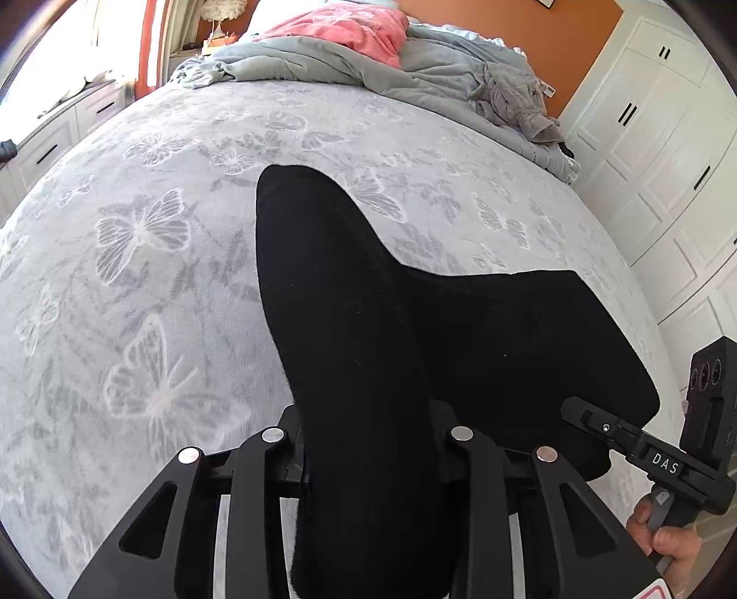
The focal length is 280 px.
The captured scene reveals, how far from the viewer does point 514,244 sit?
16.87 inches

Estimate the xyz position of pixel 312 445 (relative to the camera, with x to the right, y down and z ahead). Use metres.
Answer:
(-0.017, 0.040, 0.076)

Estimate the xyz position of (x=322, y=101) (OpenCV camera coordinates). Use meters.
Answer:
(-0.118, -0.514, 0.563)

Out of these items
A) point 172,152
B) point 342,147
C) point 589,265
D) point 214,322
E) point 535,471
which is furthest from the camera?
point 589,265

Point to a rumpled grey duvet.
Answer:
(322, 60)

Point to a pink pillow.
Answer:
[349, 27]

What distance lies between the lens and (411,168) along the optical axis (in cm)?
45.6

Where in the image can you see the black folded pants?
[414,332]

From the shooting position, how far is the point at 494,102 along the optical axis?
91.8 centimetres

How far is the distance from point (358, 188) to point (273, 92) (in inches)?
18.23

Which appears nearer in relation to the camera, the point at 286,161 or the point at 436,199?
the point at 286,161

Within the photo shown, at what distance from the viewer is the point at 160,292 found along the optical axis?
194 mm

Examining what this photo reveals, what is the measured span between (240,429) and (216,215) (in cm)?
21.5

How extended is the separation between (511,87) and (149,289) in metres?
1.41

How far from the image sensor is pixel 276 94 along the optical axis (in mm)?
524

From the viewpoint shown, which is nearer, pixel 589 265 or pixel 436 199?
pixel 436 199

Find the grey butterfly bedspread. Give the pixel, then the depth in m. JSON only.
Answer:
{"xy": [137, 240], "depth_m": 0.209}

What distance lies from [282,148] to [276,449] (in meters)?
0.43

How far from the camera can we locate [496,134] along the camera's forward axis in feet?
3.01

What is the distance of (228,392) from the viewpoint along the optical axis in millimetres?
177

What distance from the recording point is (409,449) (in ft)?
0.24
